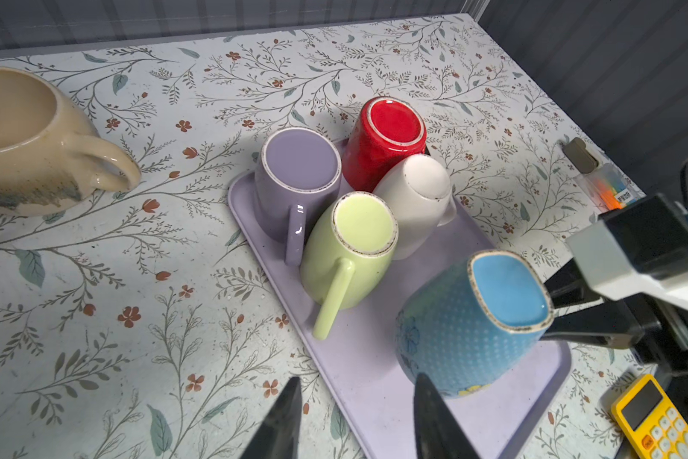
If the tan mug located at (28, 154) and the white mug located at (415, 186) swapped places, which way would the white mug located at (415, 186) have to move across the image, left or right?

Left

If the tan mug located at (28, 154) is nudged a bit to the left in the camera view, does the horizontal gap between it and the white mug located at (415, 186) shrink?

No

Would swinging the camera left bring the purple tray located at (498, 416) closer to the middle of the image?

No

